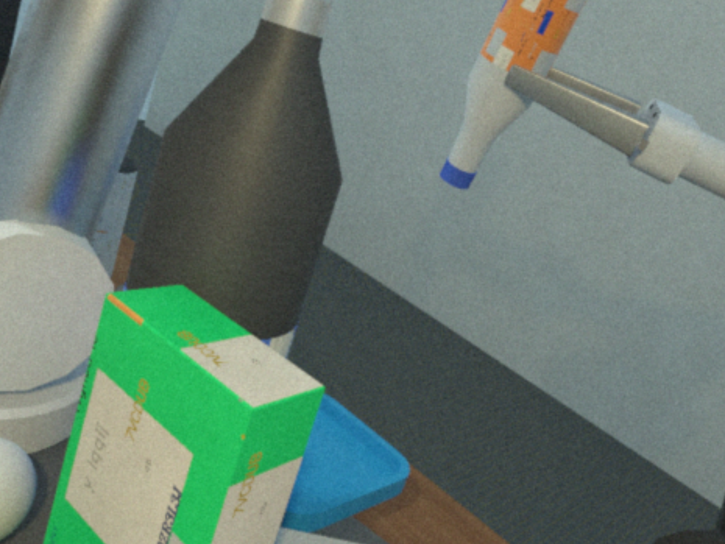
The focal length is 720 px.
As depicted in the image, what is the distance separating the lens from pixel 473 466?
7.518 ft

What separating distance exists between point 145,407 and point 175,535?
4.7 centimetres

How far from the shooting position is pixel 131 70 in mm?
414

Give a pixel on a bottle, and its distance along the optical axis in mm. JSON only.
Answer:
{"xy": [524, 39], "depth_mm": 561}

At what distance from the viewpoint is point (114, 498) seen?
29.6 cm

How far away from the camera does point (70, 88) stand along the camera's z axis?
0.400 metres

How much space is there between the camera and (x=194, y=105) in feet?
1.067

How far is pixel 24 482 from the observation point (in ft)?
1.244

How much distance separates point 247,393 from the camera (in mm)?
254

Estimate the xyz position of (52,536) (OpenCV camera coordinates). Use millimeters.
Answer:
(-133, 112, 325)

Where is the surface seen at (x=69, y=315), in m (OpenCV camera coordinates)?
(-0.175, 0.025, 0.440)

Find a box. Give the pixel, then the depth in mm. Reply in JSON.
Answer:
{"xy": [167, 490], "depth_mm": 276}

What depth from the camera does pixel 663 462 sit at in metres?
2.673

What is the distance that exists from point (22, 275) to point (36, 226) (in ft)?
0.093
